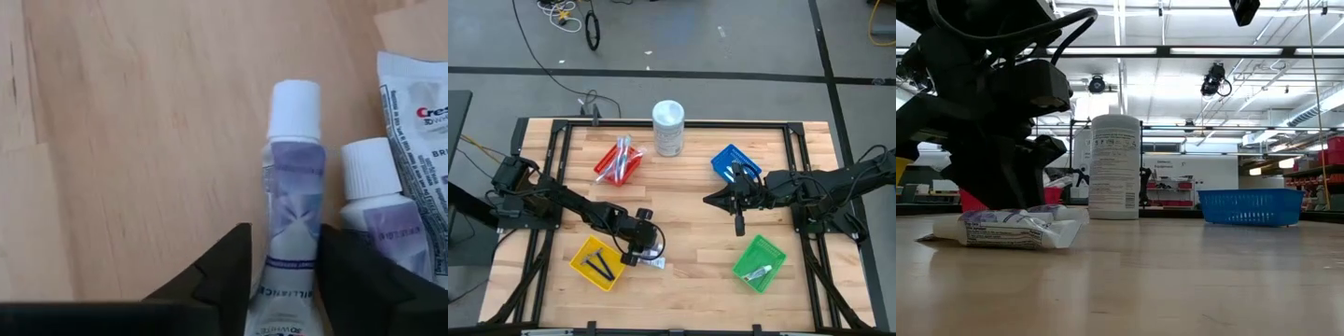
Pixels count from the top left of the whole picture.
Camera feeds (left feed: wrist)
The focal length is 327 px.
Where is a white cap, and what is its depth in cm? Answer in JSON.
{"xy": [293, 108], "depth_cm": 9.4}
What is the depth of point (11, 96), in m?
0.13
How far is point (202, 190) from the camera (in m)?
0.12
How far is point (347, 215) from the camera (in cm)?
9.9
